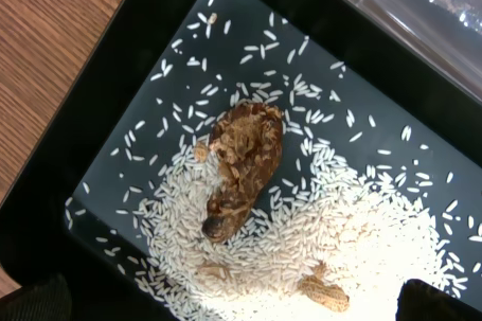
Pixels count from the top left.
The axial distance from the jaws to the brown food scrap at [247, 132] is 0.08 m.
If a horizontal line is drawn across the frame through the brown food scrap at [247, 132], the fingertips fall below it.
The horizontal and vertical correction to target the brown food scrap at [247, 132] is 0.01 m right and 0.02 m up.
